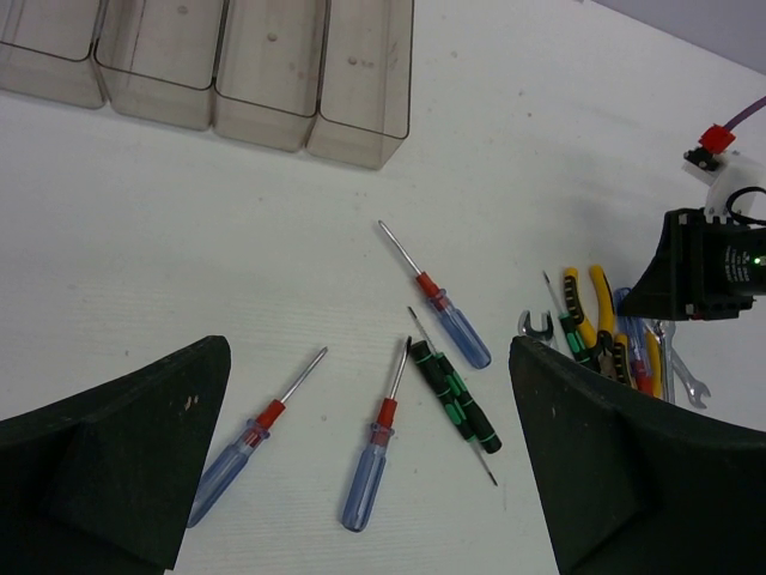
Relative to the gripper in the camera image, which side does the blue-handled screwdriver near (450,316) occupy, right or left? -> right
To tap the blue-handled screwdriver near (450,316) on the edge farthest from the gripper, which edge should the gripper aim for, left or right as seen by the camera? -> right
